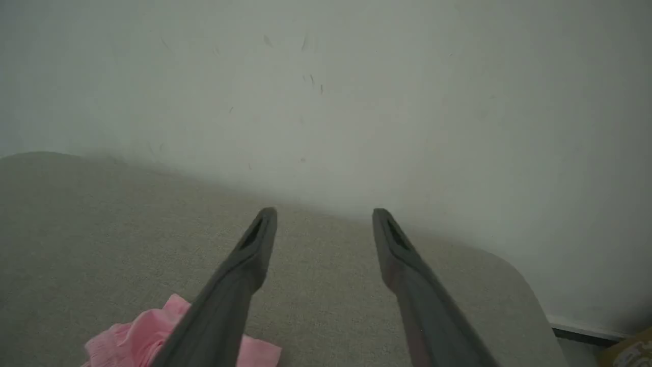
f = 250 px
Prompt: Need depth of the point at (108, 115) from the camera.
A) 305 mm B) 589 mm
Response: B) 589 mm

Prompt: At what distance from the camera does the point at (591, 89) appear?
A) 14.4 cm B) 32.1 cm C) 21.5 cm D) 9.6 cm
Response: B) 32.1 cm

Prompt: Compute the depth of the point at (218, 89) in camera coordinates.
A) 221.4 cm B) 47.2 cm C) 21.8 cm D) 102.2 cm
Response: B) 47.2 cm

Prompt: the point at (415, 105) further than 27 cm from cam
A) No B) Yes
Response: B) Yes

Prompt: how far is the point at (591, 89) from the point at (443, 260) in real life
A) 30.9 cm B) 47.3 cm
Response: A) 30.9 cm

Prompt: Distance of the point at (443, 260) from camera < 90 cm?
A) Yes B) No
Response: A) Yes

